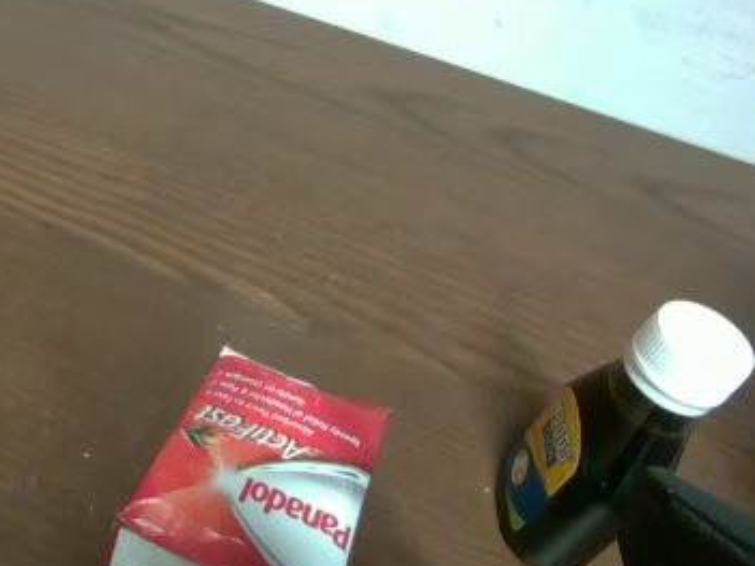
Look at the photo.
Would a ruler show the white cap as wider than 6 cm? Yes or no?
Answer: no
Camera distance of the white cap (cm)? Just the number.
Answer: 20.3
